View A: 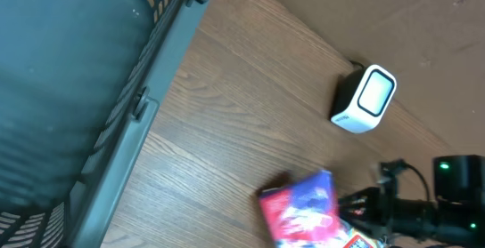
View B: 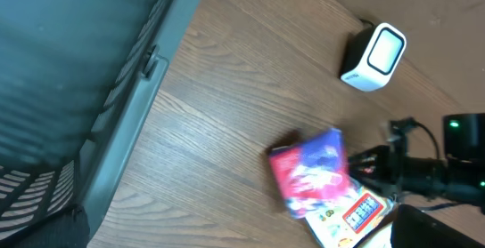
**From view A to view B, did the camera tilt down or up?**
Down.

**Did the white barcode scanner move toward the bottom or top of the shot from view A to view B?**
Top.

